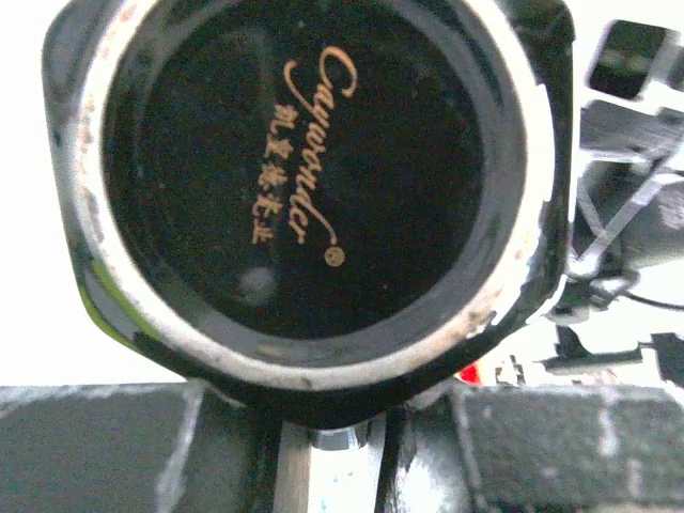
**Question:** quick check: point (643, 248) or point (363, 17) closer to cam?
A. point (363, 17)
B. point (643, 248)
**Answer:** A. point (363, 17)

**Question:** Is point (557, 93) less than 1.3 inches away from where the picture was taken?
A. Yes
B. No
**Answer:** B. No

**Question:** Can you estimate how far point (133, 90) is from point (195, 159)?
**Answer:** 0.6 inches.

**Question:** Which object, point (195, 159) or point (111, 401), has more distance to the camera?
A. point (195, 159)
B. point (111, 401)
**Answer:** A. point (195, 159)

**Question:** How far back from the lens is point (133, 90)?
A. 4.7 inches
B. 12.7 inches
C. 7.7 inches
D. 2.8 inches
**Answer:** D. 2.8 inches

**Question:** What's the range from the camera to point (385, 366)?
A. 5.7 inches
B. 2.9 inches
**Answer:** B. 2.9 inches

